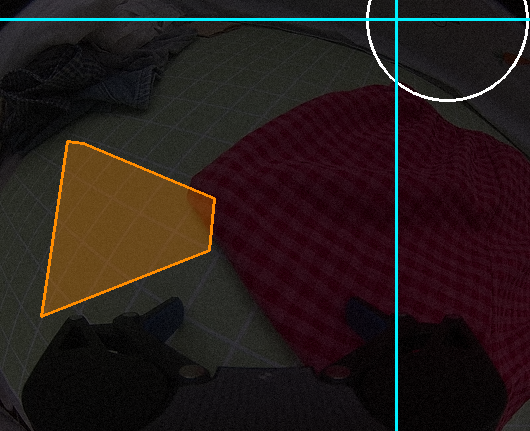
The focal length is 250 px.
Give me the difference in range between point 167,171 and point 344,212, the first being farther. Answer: 2.9 cm
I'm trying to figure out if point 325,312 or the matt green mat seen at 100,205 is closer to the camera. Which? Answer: point 325,312
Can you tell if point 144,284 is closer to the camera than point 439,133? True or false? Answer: true
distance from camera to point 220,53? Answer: 28.7 cm
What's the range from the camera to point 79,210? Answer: 17.2 cm
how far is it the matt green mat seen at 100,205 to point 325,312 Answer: 19.2 cm
